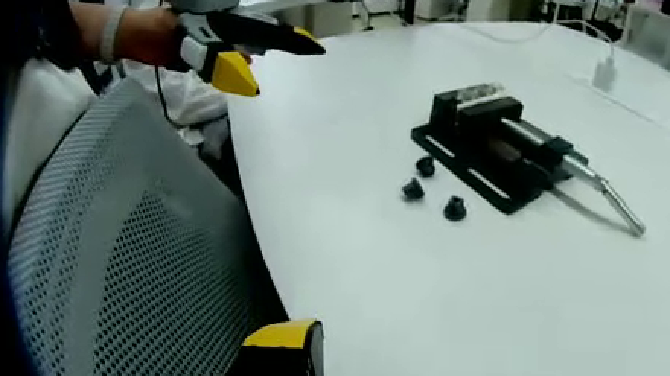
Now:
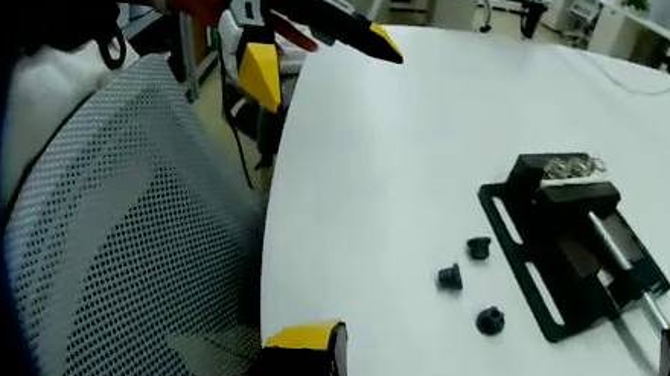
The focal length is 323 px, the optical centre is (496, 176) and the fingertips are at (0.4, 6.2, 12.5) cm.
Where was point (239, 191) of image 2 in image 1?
[219, 186]
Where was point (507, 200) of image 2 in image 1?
[436, 135]
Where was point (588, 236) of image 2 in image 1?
[507, 135]
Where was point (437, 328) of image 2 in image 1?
[414, 225]
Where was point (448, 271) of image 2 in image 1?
[410, 185]
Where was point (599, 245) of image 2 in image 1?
[517, 138]
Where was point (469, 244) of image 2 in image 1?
[417, 165]
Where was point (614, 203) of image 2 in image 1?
[519, 110]
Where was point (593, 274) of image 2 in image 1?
[520, 159]
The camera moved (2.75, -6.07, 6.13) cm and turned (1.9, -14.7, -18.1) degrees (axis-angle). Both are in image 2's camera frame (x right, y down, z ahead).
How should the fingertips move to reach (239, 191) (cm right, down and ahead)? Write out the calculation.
Match in image 1: (219, 186)
Lens distortion: too large to triangulate
Estimated depth ≈ 19.0 cm
Right of the camera ≈ -19.7 cm
Down from the camera ≈ 1.1 cm
From the fingertips = (right, down, depth) - fingertips = (-19.7, 1.1, 19.0) - (0.4, 6.2, 12.5) = (-20.1, -5.1, 6.5) cm
Between the fingers? no
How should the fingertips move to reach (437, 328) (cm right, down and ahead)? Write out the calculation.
Match in image 1: (414, 225)
Lens distortion: too large to triangulate
Estimated depth ≈ 18.6 cm
Right of the camera ≈ -3.7 cm
Down from the camera ≈ 9.6 cm
From the fingertips = (right, down, depth) - fingertips = (-3.7, 9.6, 18.6) - (0.4, 6.2, 12.5) = (-4.1, 3.4, 6.1) cm
Between the fingers? no
